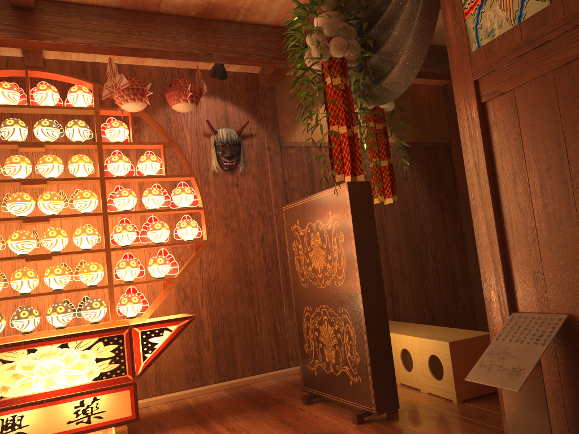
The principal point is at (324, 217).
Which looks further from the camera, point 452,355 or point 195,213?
point 195,213

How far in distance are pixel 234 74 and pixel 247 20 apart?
87 centimetres

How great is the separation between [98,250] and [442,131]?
350cm

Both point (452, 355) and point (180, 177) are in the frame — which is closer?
point (452, 355)

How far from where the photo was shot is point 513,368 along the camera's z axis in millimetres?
1699

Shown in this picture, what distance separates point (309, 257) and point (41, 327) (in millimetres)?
1896

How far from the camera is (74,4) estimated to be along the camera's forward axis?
9.66ft

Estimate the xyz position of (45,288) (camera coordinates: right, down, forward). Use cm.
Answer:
(-189, 49, 339)

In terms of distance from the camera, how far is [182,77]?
4.01 m

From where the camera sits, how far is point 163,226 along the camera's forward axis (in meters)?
3.17

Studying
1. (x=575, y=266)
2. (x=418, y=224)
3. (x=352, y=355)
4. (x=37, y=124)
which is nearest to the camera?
(x=575, y=266)

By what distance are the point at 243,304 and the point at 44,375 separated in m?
1.56

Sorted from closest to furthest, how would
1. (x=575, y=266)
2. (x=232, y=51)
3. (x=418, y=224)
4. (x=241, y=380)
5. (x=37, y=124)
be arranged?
1. (x=575, y=266)
2. (x=37, y=124)
3. (x=232, y=51)
4. (x=241, y=380)
5. (x=418, y=224)

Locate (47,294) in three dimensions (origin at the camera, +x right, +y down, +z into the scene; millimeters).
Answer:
(-1577, 443, 2848)

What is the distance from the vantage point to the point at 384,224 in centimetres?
467

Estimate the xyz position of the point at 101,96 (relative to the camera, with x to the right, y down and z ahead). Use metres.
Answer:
(-1.66, -0.90, 3.72)

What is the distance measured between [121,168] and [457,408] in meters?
2.41

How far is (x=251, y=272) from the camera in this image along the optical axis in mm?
4038

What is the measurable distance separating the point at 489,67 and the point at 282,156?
254cm

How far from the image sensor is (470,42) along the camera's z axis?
2054mm

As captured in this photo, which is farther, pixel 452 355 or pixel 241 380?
pixel 241 380

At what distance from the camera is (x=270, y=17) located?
3.39 m

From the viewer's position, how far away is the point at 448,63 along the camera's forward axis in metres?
4.19
